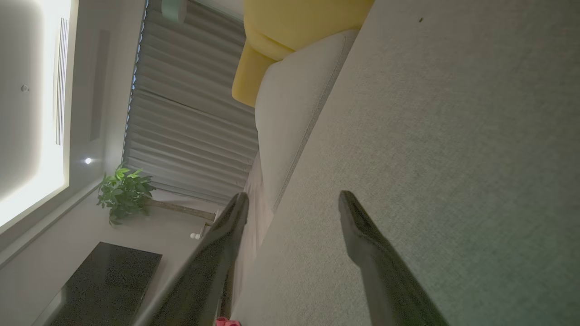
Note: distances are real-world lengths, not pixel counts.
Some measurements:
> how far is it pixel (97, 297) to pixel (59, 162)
1.61 metres
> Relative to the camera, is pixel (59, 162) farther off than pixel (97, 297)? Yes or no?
yes
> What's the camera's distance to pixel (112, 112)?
3.07 metres
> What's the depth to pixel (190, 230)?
3.22 metres
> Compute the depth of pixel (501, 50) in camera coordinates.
0.13 metres
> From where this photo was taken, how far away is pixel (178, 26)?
2.94 metres
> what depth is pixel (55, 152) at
2.38 metres
